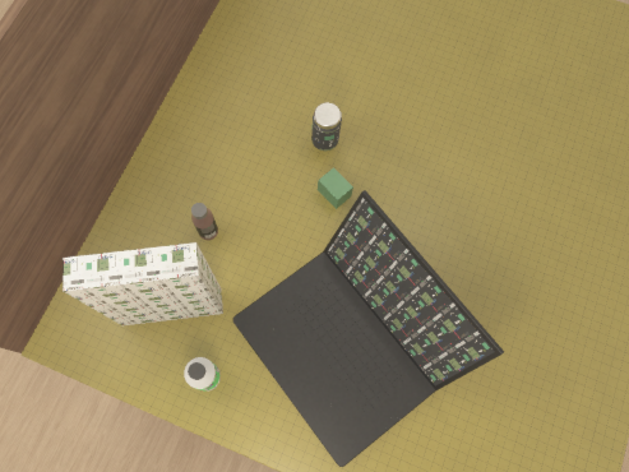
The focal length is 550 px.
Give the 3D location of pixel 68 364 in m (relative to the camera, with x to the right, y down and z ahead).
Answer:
(-0.490, 0.255, 1.074)

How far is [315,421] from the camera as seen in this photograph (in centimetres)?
104.3

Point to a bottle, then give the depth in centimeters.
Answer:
[204,221], 108.1 centimeters

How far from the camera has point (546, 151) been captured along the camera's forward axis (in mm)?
1265

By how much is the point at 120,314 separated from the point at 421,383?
0.590m

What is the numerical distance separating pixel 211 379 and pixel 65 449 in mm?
1236

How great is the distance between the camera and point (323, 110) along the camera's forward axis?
3.797 feet

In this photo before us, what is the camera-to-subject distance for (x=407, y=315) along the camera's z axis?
1.035 m

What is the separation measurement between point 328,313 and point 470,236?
1.146ft

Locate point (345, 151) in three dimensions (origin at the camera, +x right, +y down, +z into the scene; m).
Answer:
(0.068, -0.189, 1.249)

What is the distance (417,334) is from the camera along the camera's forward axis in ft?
3.401

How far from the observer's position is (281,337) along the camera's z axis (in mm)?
1095

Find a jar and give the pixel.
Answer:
[325, 126]

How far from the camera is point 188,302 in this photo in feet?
3.256

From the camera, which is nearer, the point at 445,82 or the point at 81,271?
the point at 81,271

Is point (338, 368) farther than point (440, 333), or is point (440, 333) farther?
point (338, 368)

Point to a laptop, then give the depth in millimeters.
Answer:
[364, 333], 1103 millimeters

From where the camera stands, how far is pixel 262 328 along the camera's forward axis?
1.099m

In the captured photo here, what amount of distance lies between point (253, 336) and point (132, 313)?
23.9 cm

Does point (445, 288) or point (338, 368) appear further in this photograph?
point (338, 368)
